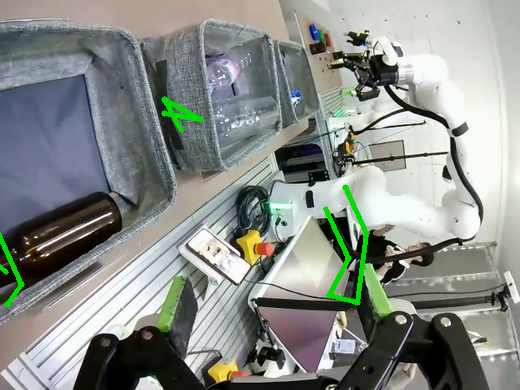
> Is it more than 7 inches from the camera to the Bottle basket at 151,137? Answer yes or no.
Yes
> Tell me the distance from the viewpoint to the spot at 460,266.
122.2 inches
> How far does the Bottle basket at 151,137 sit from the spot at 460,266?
156.3 inches
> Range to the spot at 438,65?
25.0 inches
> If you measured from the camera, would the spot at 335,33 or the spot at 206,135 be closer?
The spot at 206,135
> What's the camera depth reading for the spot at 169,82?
14.1 inches
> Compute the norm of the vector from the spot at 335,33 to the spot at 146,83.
133.4 inches
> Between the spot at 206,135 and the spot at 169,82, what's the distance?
3.6 inches
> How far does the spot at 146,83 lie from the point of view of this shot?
12.0 inches
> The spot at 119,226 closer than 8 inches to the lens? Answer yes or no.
No
